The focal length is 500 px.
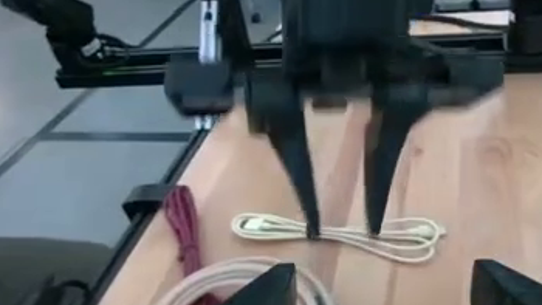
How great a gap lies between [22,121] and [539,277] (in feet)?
9.106

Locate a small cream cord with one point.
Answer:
(339, 236)

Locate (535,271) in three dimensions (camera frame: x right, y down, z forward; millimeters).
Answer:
(191, 86, 337)

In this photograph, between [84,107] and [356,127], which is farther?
[84,107]

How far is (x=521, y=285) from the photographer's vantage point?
0.083m

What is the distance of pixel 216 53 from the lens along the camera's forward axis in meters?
0.618

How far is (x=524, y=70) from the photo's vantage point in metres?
0.555

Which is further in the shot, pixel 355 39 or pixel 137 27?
pixel 137 27

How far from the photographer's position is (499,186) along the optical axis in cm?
41.7

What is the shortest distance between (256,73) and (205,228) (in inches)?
8.64

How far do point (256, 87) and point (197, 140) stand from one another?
326mm

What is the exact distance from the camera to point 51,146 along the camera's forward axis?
8.192 ft

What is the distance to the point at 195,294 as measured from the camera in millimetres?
387

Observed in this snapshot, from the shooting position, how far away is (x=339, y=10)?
229 millimetres

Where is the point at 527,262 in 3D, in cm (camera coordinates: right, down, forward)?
(18.9, 8.1, 34.5)

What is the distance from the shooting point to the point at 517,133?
469 mm

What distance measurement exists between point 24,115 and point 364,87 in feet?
9.154

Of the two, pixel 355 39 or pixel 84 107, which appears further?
pixel 84 107
